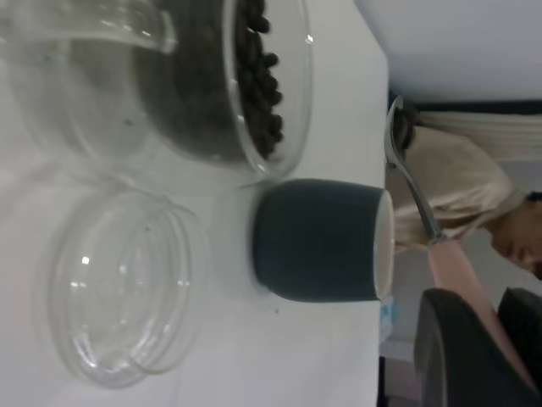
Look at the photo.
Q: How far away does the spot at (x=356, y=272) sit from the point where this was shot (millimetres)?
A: 339 mm.
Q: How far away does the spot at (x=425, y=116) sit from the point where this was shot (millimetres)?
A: 1191 mm.
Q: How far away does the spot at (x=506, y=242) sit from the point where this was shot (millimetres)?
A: 1218 mm.
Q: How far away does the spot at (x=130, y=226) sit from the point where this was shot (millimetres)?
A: 248 mm.
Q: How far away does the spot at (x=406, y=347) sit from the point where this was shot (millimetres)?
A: 1633 mm.
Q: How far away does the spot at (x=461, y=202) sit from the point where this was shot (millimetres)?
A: 1119 mm.
